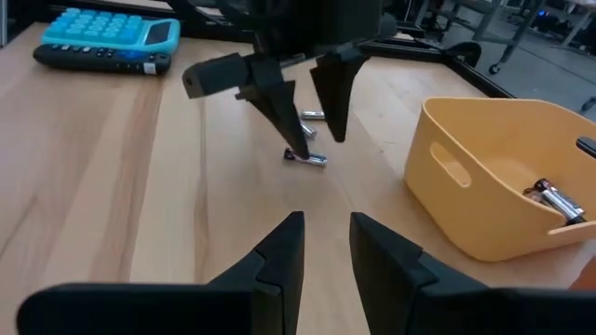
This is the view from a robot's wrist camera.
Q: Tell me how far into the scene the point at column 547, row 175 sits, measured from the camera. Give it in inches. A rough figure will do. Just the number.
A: 13
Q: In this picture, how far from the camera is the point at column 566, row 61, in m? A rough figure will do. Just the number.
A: 4.39
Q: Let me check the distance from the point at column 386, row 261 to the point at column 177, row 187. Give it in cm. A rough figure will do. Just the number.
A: 21
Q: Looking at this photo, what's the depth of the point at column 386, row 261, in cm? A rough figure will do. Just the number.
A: 7
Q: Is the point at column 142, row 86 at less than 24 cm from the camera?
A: no
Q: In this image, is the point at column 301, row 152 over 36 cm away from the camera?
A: no
